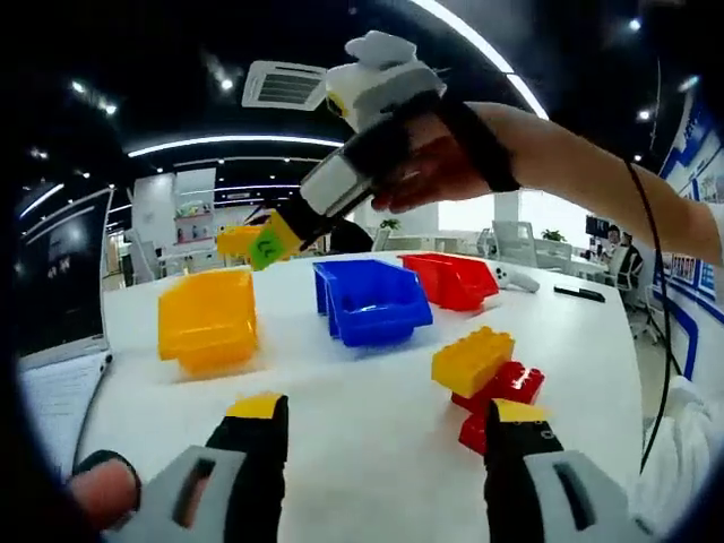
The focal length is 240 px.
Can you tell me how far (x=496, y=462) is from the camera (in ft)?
0.201

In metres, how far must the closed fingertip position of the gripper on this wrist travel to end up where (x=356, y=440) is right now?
0.053

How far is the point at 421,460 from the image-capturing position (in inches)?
4.71

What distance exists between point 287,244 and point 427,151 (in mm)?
117

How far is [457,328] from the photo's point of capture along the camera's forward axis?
12.63 inches

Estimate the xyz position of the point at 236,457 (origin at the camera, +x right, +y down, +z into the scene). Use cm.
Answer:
(-4.3, 5.1, 5.0)

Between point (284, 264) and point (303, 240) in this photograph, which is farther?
point (284, 264)

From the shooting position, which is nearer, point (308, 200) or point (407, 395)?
point (308, 200)

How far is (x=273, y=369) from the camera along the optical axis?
0.214m

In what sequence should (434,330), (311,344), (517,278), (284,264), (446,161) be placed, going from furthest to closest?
(284,264)
(517,278)
(434,330)
(311,344)
(446,161)

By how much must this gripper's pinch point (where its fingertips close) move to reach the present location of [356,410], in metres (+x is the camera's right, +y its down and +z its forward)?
(-0.013, 0.042, 0.044)

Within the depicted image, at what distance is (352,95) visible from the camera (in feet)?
0.356

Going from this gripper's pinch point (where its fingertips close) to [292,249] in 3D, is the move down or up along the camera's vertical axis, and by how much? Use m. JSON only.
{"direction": "up", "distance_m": 0.076}

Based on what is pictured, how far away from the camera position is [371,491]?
98mm

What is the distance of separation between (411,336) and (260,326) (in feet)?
0.695

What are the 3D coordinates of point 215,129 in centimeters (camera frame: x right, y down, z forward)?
(-241.1, -240.6, 232.6)

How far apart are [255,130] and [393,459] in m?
4.094

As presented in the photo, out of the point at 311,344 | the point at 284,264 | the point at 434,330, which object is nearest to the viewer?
the point at 311,344

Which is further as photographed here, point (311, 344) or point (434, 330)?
point (434, 330)

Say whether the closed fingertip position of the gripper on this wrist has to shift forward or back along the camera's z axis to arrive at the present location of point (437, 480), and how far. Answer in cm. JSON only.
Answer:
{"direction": "back", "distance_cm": 2.1}

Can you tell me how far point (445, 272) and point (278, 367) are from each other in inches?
11.28

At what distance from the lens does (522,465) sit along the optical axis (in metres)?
0.048

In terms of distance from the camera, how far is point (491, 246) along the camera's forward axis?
375.3 centimetres

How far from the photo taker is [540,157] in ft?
0.361

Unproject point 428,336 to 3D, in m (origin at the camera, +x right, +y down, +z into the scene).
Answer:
(0.065, 0.058, 0.296)

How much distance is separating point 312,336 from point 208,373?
0.460 feet

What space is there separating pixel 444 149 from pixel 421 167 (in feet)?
0.083
